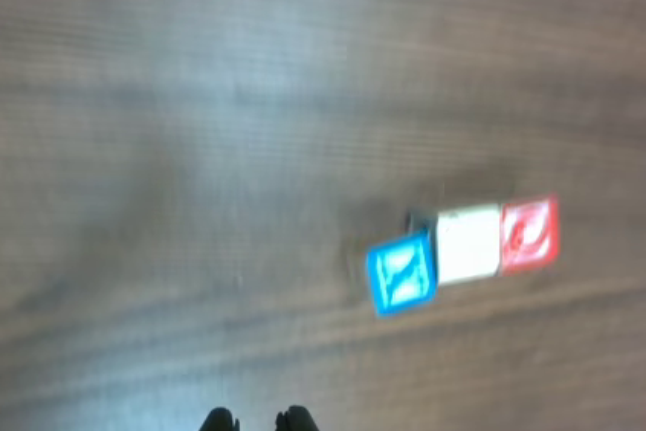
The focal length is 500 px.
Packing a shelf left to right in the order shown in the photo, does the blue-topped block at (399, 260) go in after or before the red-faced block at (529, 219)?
before
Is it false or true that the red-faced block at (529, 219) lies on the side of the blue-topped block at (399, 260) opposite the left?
true
